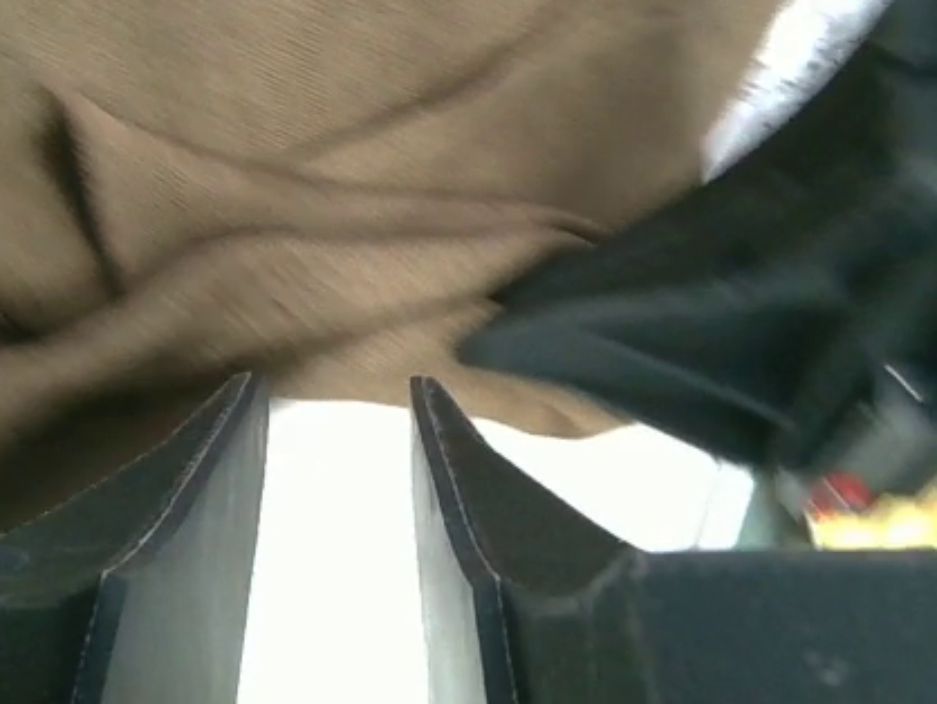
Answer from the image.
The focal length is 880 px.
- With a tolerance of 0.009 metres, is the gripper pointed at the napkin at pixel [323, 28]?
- no
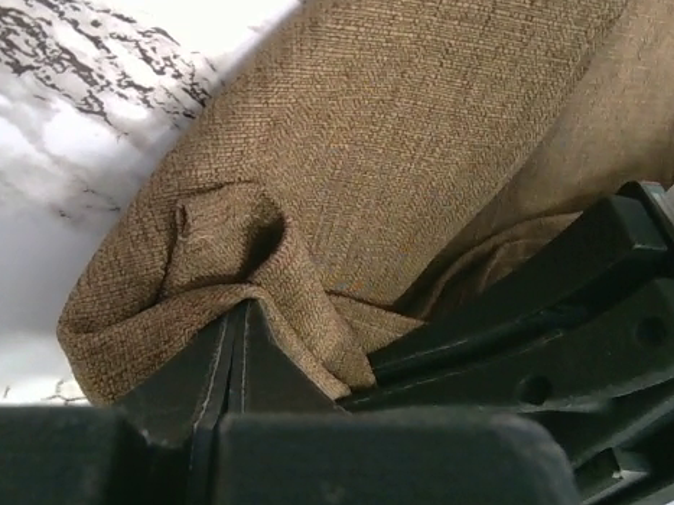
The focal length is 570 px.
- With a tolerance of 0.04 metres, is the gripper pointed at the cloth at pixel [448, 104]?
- no
